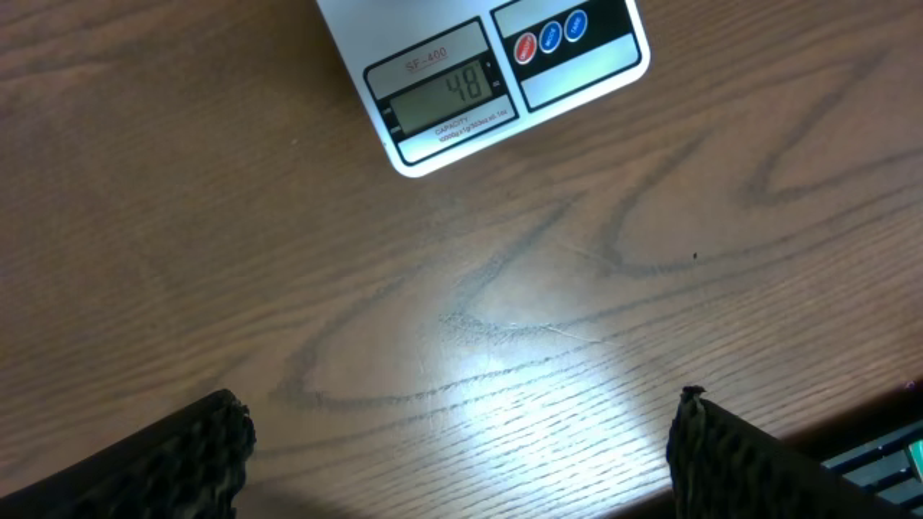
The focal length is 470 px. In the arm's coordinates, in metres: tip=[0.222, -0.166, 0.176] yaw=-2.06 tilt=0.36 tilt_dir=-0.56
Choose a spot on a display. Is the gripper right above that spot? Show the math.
Display: at (456, 91)
Going straight down, the gripper lands at: (454, 287)
Error right in the picture ≈ 0.000 m
Error up in the picture ≈ 0.109 m
Picture right, in the arm's axes = (cos(yaw), sin(yaw)) = (cos(-2.06), sin(-2.06)) = (-0.470, -0.883)
Picture up, in the arm's axes = (-sin(yaw), cos(yaw)) = (0.883, -0.470)
Move = error right * picture right + error up * picture up = 0.000 * (-0.470, -0.883) + 0.109 * (0.883, -0.470) = (0.096, -0.051) m
Goal = tip + move = (0.222, -0.166) + (0.096, -0.051) = (0.318, -0.217) m
Length of the move = sqrt(0.096^2 + (-0.051)^2) = 0.109 m
Lined up (within 0.02 m)? 0.109 >= 0.02, so no
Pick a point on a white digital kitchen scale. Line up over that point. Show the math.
White digital kitchen scale: at (469, 67)
Going straight down, the gripper lands at: (454, 287)
Error right in the picture ≈ 0.007 m
Error up in the picture ≈ 0.121 m
Picture right, in the arm's axes = (cos(yaw), sin(yaw)) = (cos(-2.06), sin(-2.06)) = (-0.470, -0.883)
Picture up, in the arm's axes = (-sin(yaw), cos(yaw)) = (0.883, -0.470)
Move = error right * picture right + error up * picture up = 0.007 * (-0.470, -0.883) + 0.121 * (0.883, -0.470) = (0.104, -0.063) m
Goal = tip + move = (0.222, -0.166) + (0.104, -0.063) = (0.326, -0.229) m
Length of the move = sqrt(0.104^2 + (-0.063)^2) = 0.122 m
Lined up already (within 0.02 m)? 0.122 >= 0.02, so no
